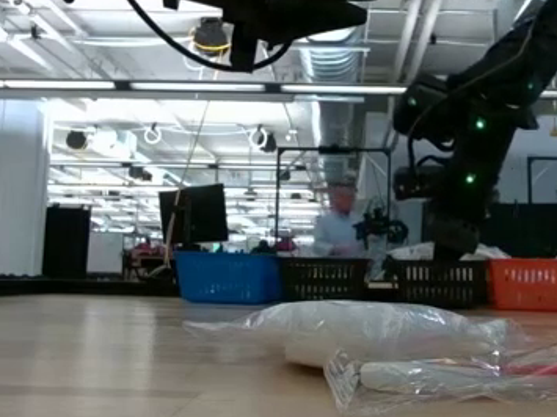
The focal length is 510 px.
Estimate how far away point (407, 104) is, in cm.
58.2
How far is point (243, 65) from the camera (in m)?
0.425
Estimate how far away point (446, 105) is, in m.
0.559
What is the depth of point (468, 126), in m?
0.544
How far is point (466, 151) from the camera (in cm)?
54.8
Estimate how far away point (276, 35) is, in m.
0.382
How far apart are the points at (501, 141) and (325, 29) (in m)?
0.243
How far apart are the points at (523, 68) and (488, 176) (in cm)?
11.4
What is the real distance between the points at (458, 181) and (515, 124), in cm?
8.2
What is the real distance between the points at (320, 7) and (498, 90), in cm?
23.3
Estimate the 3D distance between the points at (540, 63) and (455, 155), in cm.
12.3
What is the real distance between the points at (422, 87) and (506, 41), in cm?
10.0
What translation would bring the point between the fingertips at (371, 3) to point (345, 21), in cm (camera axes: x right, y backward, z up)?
-1.9, -0.6, -1.0
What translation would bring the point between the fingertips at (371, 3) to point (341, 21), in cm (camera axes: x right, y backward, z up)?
-2.2, -0.5, -1.1
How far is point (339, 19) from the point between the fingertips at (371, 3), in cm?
2.6
